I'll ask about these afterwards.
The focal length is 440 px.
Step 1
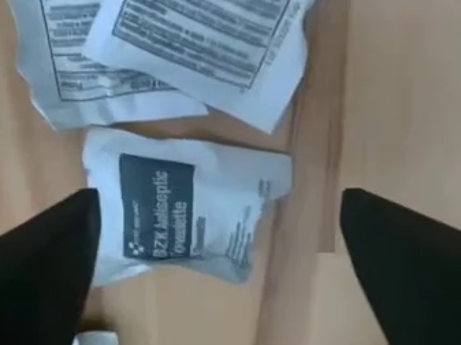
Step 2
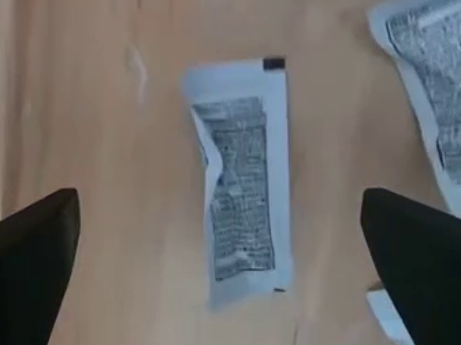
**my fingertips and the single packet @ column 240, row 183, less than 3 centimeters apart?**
Yep.

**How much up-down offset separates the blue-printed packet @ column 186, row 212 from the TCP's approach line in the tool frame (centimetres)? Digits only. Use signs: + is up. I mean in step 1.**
-0.8

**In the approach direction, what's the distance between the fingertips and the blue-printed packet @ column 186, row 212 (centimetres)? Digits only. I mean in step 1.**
1.3

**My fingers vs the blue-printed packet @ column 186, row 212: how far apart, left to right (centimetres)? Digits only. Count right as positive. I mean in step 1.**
-1.0

